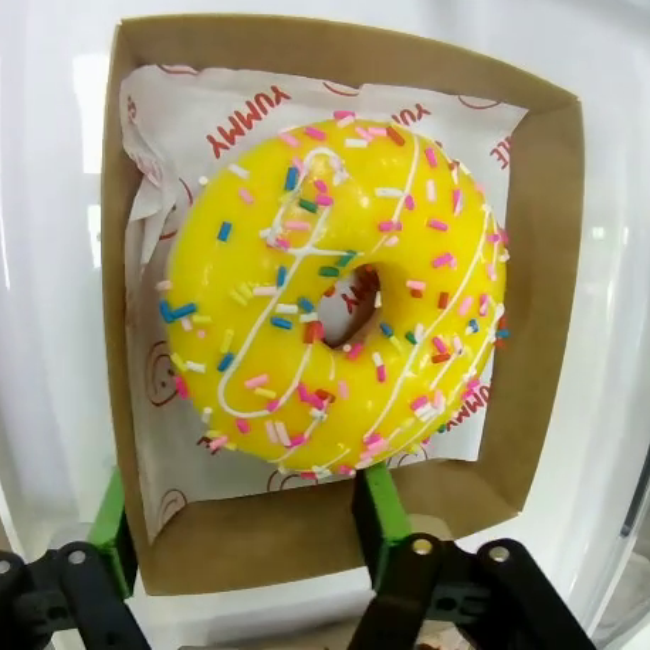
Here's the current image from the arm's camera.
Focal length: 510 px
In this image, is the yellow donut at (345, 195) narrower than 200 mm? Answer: Yes.
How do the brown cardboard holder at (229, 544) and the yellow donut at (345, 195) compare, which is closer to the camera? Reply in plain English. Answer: Weighing the brown cardboard holder at (229, 544) against the yellow donut at (345, 195) for camera distance, the nearer is the yellow donut.
